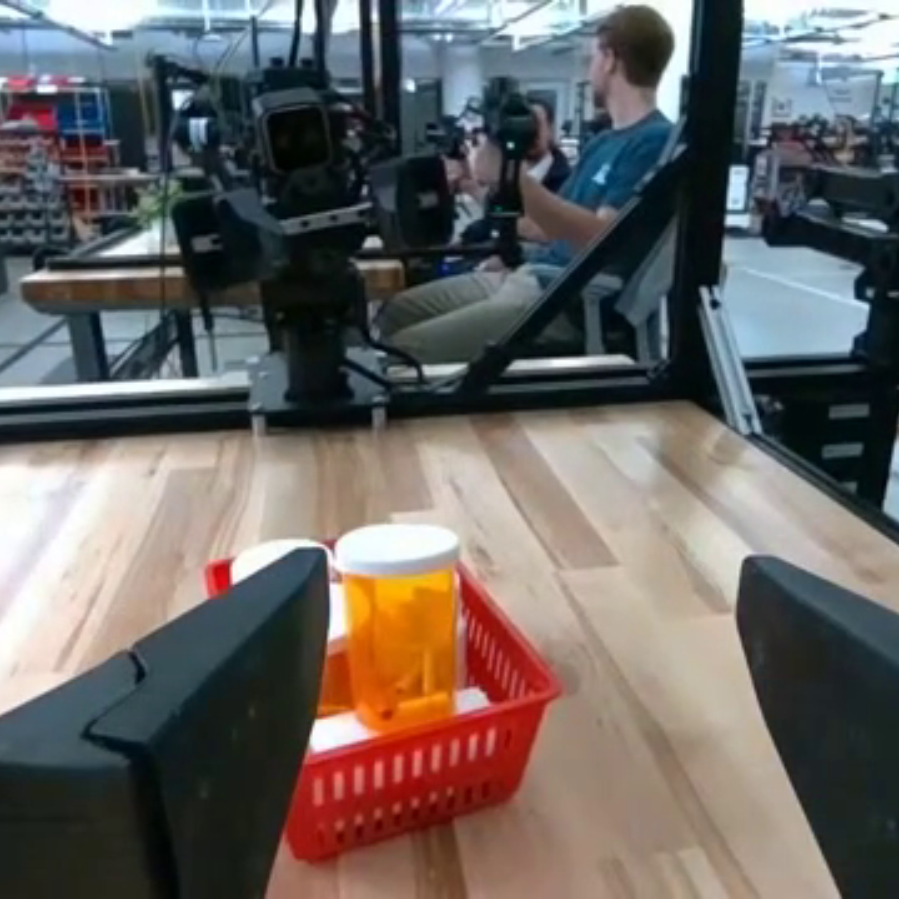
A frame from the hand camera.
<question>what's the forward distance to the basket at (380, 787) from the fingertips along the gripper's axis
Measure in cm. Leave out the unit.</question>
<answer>13.2</answer>
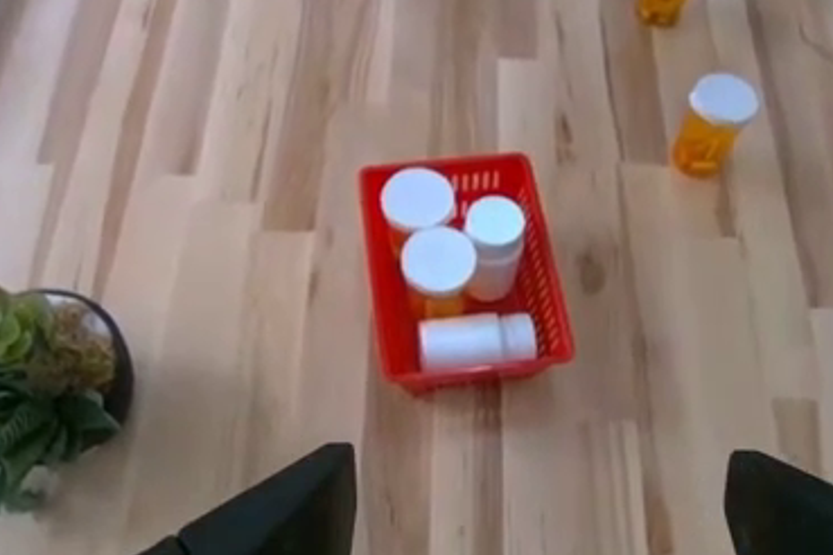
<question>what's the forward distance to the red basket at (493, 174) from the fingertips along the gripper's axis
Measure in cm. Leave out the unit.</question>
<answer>40.6</answer>
